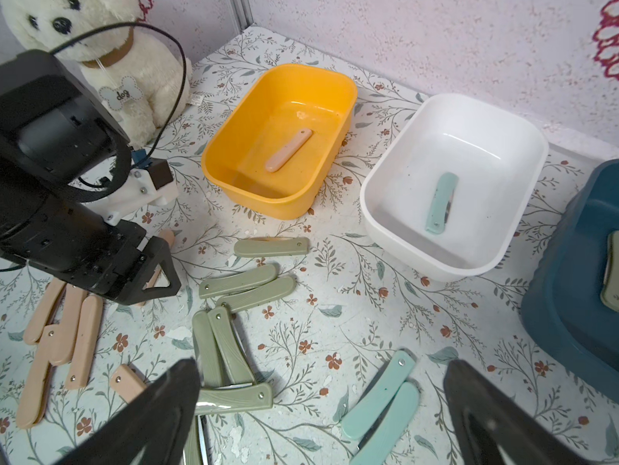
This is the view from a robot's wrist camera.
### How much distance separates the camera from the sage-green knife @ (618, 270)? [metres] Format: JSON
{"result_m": 0.283}

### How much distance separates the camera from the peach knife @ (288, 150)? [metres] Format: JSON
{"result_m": 0.418}

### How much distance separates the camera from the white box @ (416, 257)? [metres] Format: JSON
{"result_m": 0.273}

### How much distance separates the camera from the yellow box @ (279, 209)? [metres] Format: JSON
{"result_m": 0.332}

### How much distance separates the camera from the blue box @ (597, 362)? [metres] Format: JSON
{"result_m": 0.205}

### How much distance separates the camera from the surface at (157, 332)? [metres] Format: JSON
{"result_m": 0.328}

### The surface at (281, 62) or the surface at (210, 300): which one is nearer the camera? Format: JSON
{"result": "surface at (210, 300)"}

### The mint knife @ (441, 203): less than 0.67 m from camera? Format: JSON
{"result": true}

